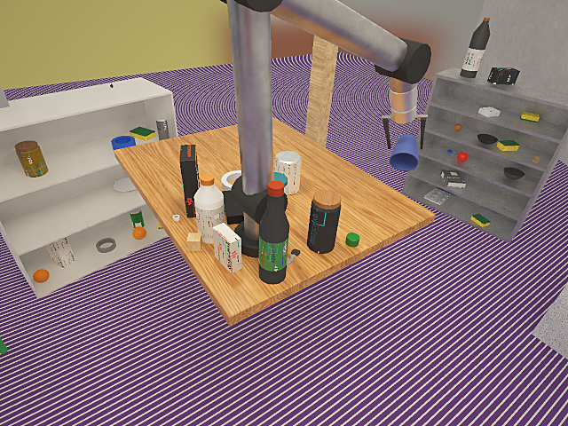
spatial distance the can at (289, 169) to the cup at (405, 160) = 39.3 centimetres
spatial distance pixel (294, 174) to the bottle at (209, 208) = 30.2 centimetres
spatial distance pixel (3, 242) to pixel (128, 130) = 95.3 centimetres
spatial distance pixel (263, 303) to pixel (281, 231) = 16.4 centimetres
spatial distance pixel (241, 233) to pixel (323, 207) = 20.7 centimetres
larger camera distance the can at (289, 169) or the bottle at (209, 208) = The can
